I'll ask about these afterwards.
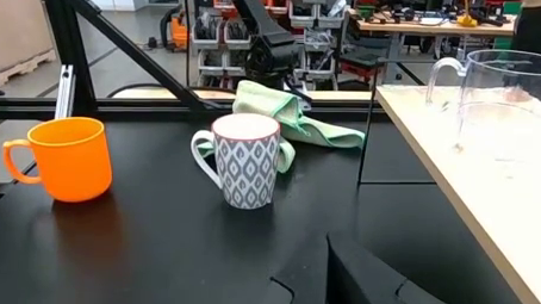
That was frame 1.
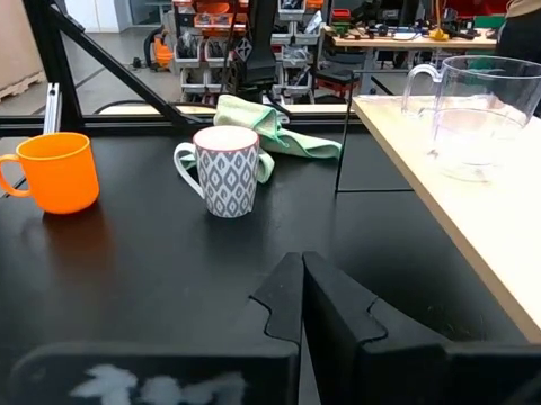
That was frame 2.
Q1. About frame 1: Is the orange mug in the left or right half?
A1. Left

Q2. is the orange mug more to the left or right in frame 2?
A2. Left

